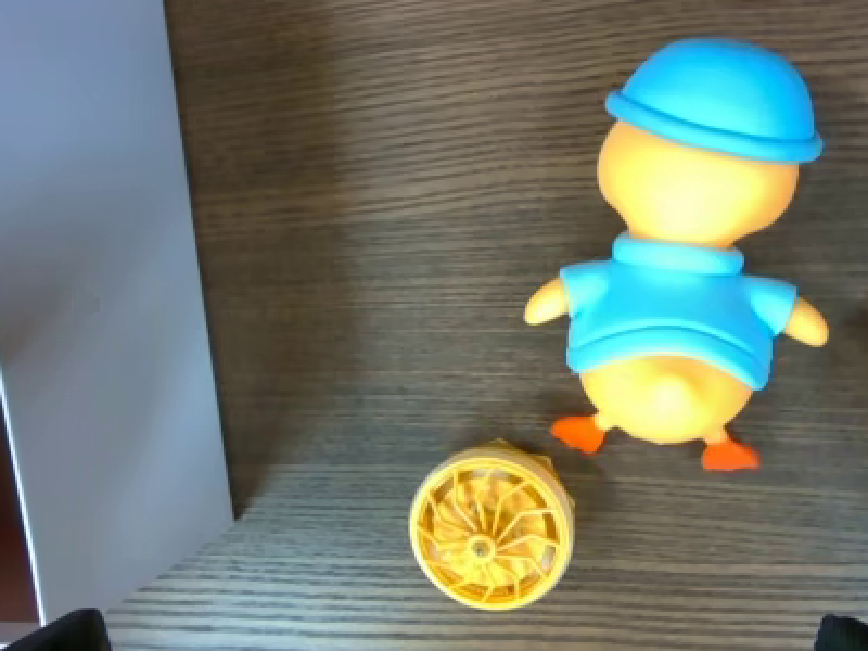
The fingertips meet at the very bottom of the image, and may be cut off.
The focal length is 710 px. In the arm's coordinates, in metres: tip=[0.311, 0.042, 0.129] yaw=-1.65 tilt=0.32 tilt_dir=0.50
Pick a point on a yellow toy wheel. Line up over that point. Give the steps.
Yellow toy wheel: at (495, 508)
Where the gripper would land: (545, 425)
Gap right in the picture ≈ -0.013 m
Gap up in the picture ≈ -0.022 m
Picture right, in the arm's axes = (cos(yaw), sin(yaw)) = (cos(-1.65), sin(-1.65)) = (-0.079, -0.997)
Picture up, in the arm's axes = (-sin(yaw), cos(yaw)) = (0.997, -0.079)
Move = gap right * picture right + gap up * picture up = -0.013 * (-0.079, -0.997) + (-0.022) * (0.997, -0.079) = (-0.021, 0.015) m
Goal = tip + move = (0.311, 0.042) + (-0.021, 0.015) = (0.290, 0.057) m
Distance to move = sqrt((-0.021)^2 + 0.015^2) = 0.026 m
Lined up already (within 0.02 m)? 0.026 >= 0.02, so no
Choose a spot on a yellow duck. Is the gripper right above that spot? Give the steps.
Yellow duck: at (678, 322)
Where the gripper would land: (545, 425)
Gap right in the picture ≈ 0.035 m
Gap up in the picture ≈ 0.038 m
Picture right, in the arm's axes = (cos(yaw), sin(yaw)) = (cos(-1.65), sin(-1.65)) = (-0.079, -0.997)
Picture up, in the arm's axes = (-sin(yaw), cos(yaw)) = (0.997, -0.079)
Move = gap right * picture right + gap up * picture up = 0.035 * (-0.079, -0.997) + 0.038 * (0.997, -0.079) = (0.035, -0.038) m
Goal = tip + move = (0.311, 0.042) + (0.035, -0.038) = (0.346, 0.004) m
Distance to move = sqrt(0.035^2 + (-0.038)^2) = 0.052 m
Lined up (within 0.02 m)? 0.052 >= 0.02, so no
